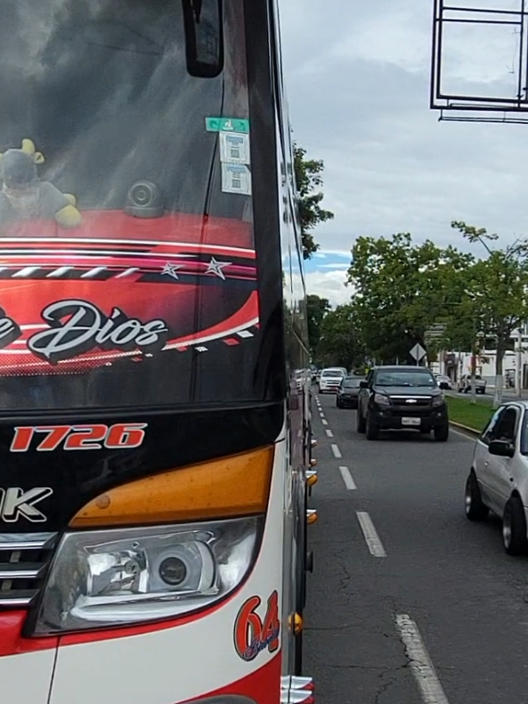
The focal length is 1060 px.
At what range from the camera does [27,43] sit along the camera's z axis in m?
2.81

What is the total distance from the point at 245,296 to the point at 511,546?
753 centimetres

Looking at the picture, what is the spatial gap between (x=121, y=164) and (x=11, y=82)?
1.15 ft

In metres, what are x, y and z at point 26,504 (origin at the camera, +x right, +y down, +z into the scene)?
(-0.57, 0.36, 2.53)

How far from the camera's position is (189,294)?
108 inches

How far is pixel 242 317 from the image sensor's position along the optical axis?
2.76 metres

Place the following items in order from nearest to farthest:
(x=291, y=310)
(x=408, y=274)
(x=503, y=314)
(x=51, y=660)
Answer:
(x=51, y=660), (x=291, y=310), (x=503, y=314), (x=408, y=274)

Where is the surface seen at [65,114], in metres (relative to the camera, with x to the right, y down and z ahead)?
(-0.52, -0.62, 2.79)

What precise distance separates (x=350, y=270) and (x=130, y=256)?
5632 cm

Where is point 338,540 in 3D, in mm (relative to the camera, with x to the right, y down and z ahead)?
(763, 1931, 10762)

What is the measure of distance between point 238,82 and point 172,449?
3.33 feet

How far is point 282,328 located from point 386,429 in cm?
2225

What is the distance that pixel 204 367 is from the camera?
2.70m

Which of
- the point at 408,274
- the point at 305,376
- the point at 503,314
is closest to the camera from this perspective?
the point at 305,376

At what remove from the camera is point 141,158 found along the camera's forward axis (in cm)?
280

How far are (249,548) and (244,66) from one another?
4.20 ft

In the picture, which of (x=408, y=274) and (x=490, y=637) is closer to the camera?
(x=490, y=637)

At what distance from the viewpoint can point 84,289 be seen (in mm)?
2682

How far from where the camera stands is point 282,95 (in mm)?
4291

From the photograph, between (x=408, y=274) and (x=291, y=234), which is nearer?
(x=291, y=234)

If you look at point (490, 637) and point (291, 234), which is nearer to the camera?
point (291, 234)

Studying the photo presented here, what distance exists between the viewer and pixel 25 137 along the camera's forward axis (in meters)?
2.76

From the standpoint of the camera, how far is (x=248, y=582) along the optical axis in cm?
269
